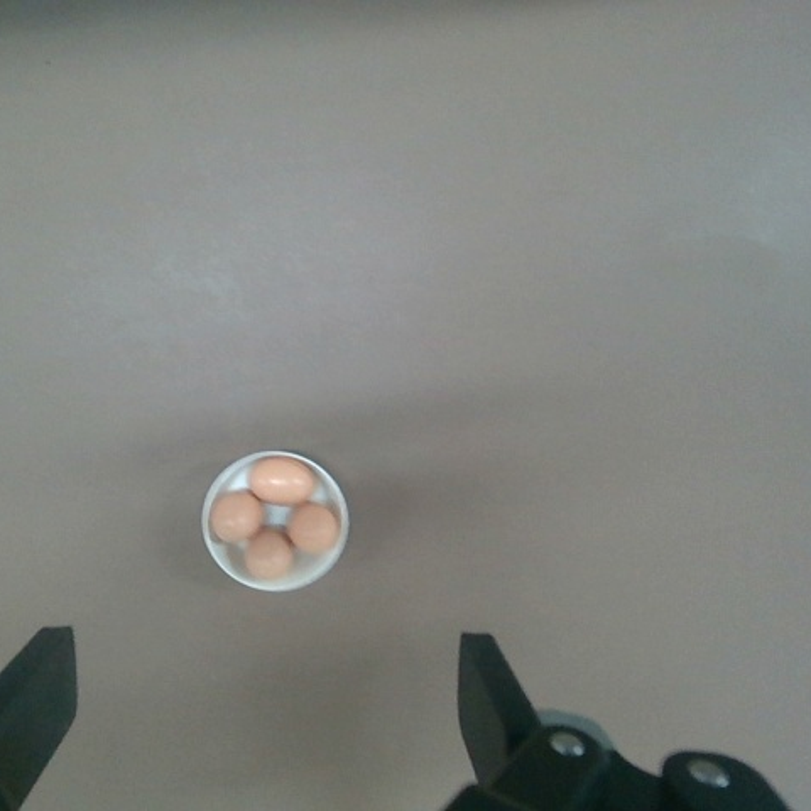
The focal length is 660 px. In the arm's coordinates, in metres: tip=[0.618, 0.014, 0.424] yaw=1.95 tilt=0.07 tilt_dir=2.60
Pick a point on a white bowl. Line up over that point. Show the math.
White bowl: at (310, 566)
Going straight down, the gripper lands at: (275, 439)
Offset right in the picture ≈ 0.029 m
Offset up in the picture ≈ -0.104 m
Picture right, in the arm's axes = (cos(yaw), sin(yaw)) = (cos(1.95), sin(1.95)) = (-0.370, 0.929)
Picture up, in the arm's axes = (-sin(yaw), cos(yaw)) = (-0.929, -0.370)
Move = offset right * picture right + offset up * picture up = 0.029 * (-0.370, 0.929) + (-0.104) * (-0.929, -0.370) = (0.086, 0.065) m
New position = tip + move = (0.618, 0.014) + (0.086, 0.065) = (0.704, 0.079) m
Length of the move = sqrt(0.086^2 + 0.065^2) = 0.108 m
Already lined up (within 0.02 m)? 0.108 >= 0.02, so no
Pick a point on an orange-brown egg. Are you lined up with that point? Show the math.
Orange-brown egg: at (315, 524)
Going straight down, the gripper lands at: (275, 439)
Offset right in the picture ≈ 0.033 m
Offset up in the picture ≈ -0.066 m
Picture right, in the arm's axes = (cos(yaw), sin(yaw)) = (cos(1.95), sin(1.95)) = (-0.370, 0.929)
Picture up, in the arm's axes = (-sin(yaw), cos(yaw)) = (-0.929, -0.370)
Move = offset right * picture right + offset up * picture up = 0.033 * (-0.370, 0.929) + (-0.066) * (-0.929, -0.370) = (0.049, 0.055) m
New position = tip + move = (0.618, 0.014) + (0.049, 0.055) = (0.667, 0.069) m
Length of the move = sqrt(0.049^2 + 0.055^2) = 0.074 m
Lined up (within 0.02 m)? 0.074 >= 0.02, so no
